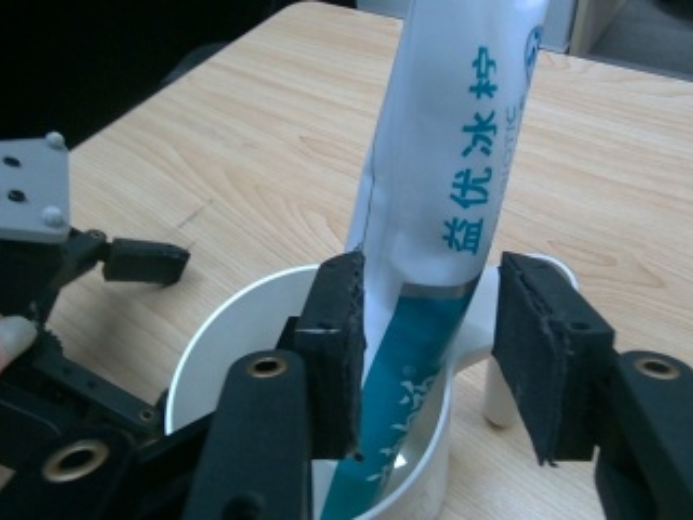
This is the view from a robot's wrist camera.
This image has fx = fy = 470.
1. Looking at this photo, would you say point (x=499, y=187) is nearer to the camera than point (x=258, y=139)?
Yes
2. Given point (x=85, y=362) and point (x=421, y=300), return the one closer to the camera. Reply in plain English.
The nearer one is point (x=421, y=300).
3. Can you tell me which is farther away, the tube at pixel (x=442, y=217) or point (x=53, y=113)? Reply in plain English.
Farther: point (x=53, y=113)
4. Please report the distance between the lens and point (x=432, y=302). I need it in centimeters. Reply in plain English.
It's about 8.6 centimeters away.
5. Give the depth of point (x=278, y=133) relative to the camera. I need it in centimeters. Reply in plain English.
Roughly 36.2 centimeters from the viewpoint.
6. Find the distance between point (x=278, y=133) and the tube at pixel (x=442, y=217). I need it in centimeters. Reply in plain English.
Approximately 29.3 centimeters.
